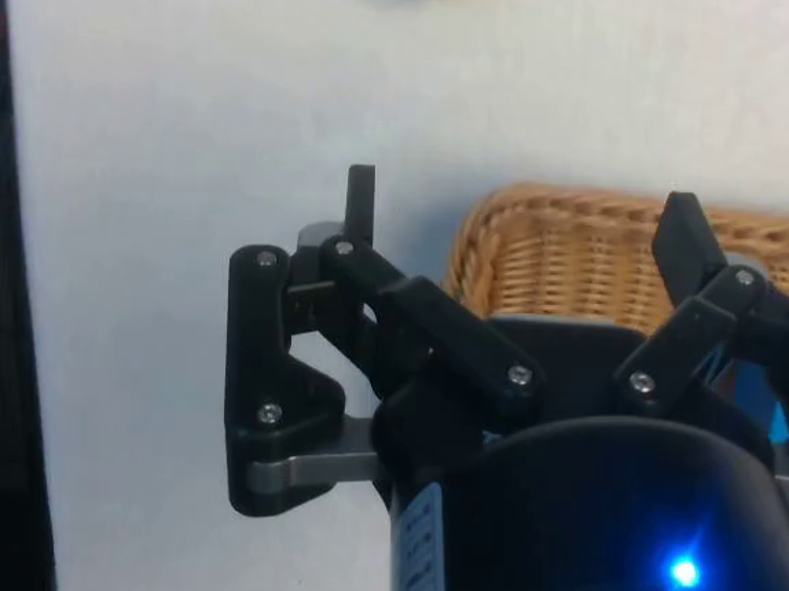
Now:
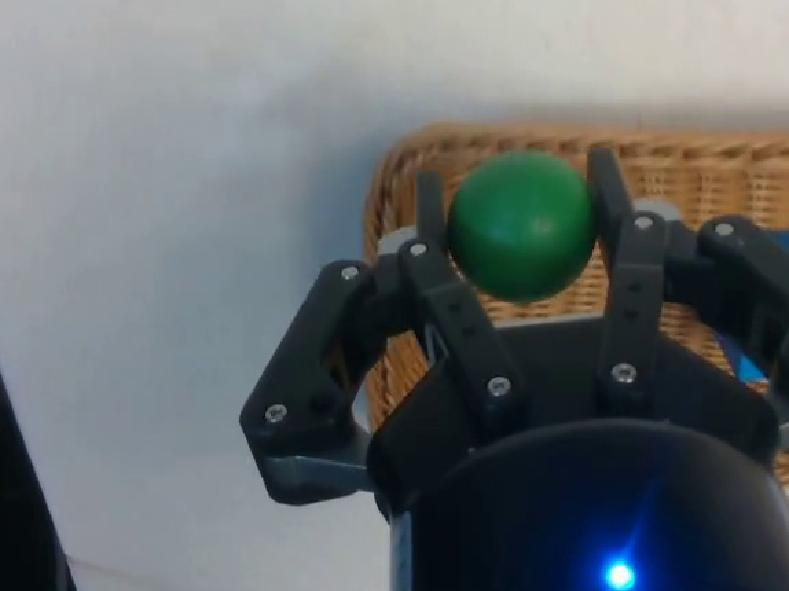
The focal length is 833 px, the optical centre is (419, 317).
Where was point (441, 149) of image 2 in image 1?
[526, 207]
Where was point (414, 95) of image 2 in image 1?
[487, 168]
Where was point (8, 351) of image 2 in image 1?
[55, 377]
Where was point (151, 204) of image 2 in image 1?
[229, 243]
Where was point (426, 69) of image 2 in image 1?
[502, 146]
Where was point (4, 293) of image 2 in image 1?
[67, 317]
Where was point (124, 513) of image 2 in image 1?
[130, 561]
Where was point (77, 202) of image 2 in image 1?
[160, 235]
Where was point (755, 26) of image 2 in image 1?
[787, 139]
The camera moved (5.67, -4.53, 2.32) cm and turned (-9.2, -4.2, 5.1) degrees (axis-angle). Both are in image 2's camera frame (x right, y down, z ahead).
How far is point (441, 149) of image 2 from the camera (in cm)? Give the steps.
Same point in image 1: (526, 207)
Lens distortion: small
Without the rotation = (526, 207) rotated by (9.2, 4.2, -5.1) degrees = (577, 52)
Disparity in x = 577 - 441 = 136 px
Pixels from centre = 577 - 419 = 158 px
Depth = (focal length * move right - pixels from centre * move ahead) / disparity = (833 * 5.67 - 158 * 2.32) / 136 = (4723.11 - 366.56) / 136 = 4356.55 / 136 = 32.0 cm
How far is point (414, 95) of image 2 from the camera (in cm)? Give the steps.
Same point in image 1: (487, 168)
Lens distortion: small
Without the rotation = (487, 168) rotated by (9.2, 4.2, -5.1) degrees = (533, 14)
Disparity in x = 533 - 414 = 119 px
Pixels from centre = 533 - 419 = 114 px
Depth = (focal length * move right - pixels from centre * move ahead) / disparity = (833 * 5.67 - 114 * 2.32) / 119 = (4723.11 - 264.48) / 119 = 4458.63 / 119 = 37.5 cm
